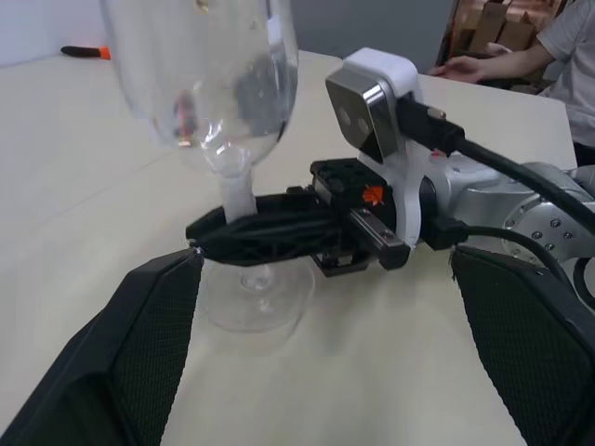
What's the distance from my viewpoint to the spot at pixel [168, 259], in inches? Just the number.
3.4
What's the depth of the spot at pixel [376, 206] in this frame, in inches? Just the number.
7.4
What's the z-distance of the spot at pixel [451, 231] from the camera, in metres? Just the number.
0.198
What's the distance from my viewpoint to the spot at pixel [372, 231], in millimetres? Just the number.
169
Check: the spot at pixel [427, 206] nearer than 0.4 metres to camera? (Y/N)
Y.
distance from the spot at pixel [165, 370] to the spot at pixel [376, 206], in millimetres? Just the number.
138
